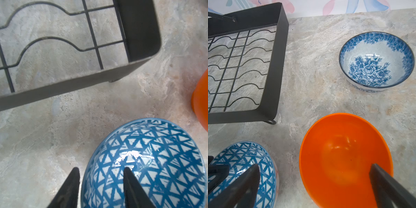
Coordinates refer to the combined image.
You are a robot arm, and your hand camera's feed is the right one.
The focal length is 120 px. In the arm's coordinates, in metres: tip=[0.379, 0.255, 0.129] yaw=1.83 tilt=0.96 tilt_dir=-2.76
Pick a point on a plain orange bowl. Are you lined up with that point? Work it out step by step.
Plain orange bowl: at (343, 158)
Where the gripper would land if it went straight down: (324, 170)
Gap right in the picture ≈ 0.029 m
Gap up in the picture ≈ 0.016 m
Picture right, in the arm's axes = (cos(yaw), sin(yaw)) = (cos(1.83), sin(1.83)) = (-0.256, 0.967)
Picture up, in the arm's axes = (-sin(yaw), cos(yaw)) = (-0.967, -0.256)
Move = gap right × picture right + gap up × picture up = 0.029 × (-0.256, 0.967) + 0.016 × (-0.967, -0.256) = (-0.023, 0.024) m
New position = tip + move = (0.379, 0.255) + (-0.023, 0.024) = (0.356, 0.279) m
Length of the move = √((-0.023)² + 0.024²) = 0.033 m
Lined up (within 0.02 m)? 0.033 ≥ 0.02, so no
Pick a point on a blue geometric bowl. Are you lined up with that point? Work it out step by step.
Blue geometric bowl: at (243, 162)
Where the gripper would land if it went straight down: (324, 170)
Gap right in the picture ≈ -0.141 m
Gap up in the picture ≈ 0.012 m
Picture right, in the arm's axes = (cos(yaw), sin(yaw)) = (cos(1.83), sin(1.83)) = (-0.256, 0.967)
Picture up, in the arm's axes = (-sin(yaw), cos(yaw)) = (-0.967, -0.256)
Move = gap right × picture right + gap up × picture up = -0.141 × (-0.256, 0.967) + 0.012 × (-0.967, -0.256) = (0.024, -0.139) m
New position = tip + move = (0.379, 0.255) + (0.024, -0.139) = (0.403, 0.116) m
Length of the move = √(0.024² + (-0.139)²) = 0.141 m
Lined up (within 0.02 m)? 0.141 ≥ 0.02, so no
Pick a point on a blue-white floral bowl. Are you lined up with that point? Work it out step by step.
Blue-white floral bowl: at (376, 60)
Where the gripper would land if it went straight down: (324, 170)
Gap right in the picture ≈ 0.117 m
Gap up in the picture ≈ 0.188 m
Picture right, in the arm's axes = (cos(yaw), sin(yaw)) = (cos(1.83), sin(1.83)) = (-0.256, 0.967)
Picture up, in the arm's axes = (-sin(yaw), cos(yaw)) = (-0.967, -0.256)
Move = gap right × picture right + gap up × picture up = 0.117 × (-0.256, 0.967) + 0.188 × (-0.967, -0.256) = (-0.212, 0.065) m
New position = tip + move = (0.379, 0.255) + (-0.212, 0.065) = (0.167, 0.320) m
Length of the move = √((-0.212)² + 0.065²) = 0.222 m
Lined up (within 0.02 m)? 0.222 ≥ 0.02, so no
